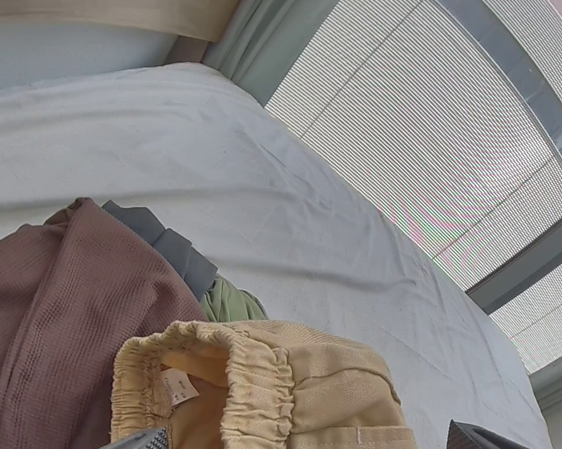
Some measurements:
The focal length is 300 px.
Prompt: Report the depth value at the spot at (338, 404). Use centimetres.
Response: 11.1 centimetres.

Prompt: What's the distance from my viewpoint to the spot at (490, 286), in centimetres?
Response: 126.7 centimetres.

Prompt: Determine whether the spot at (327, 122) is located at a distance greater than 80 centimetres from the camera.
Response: Yes.

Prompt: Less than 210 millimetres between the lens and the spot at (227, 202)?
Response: No.

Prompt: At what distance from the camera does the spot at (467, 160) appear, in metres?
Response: 1.102 metres.

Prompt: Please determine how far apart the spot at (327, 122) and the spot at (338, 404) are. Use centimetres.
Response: 115.2 centimetres.

